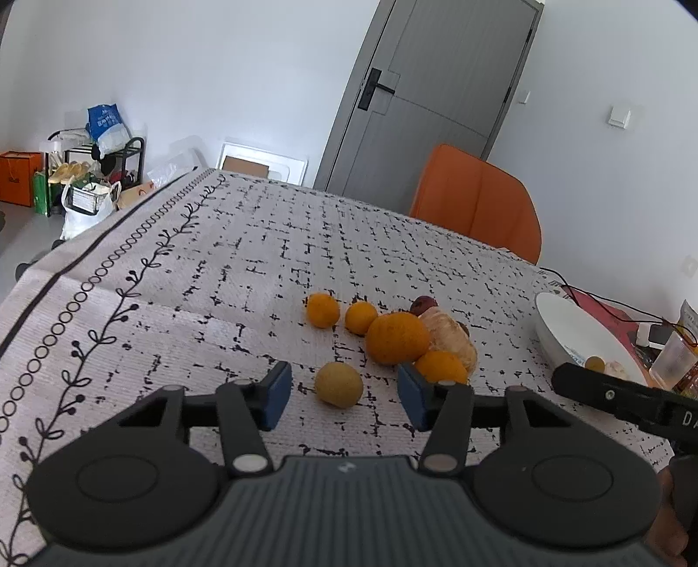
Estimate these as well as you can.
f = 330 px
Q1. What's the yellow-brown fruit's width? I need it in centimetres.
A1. 2.9 centimeters.

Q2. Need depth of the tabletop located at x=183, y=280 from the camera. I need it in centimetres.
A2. 22.3 centimeters.

